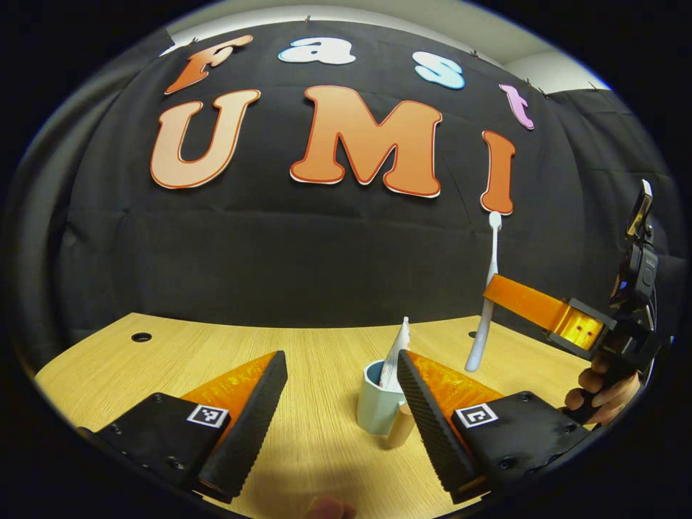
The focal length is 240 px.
1. The wooden desktop at pixel 313,347 — depth?
A. 26.9 centimeters
B. 50.6 centimeters
B
2. The pale blue cup at pixel 377,407 — depth?
A. 10.5 centimeters
B. 22.7 centimeters
B
3. Point 261,342 — depth?
A. 88.2 centimeters
B. 50.2 centimeters
B
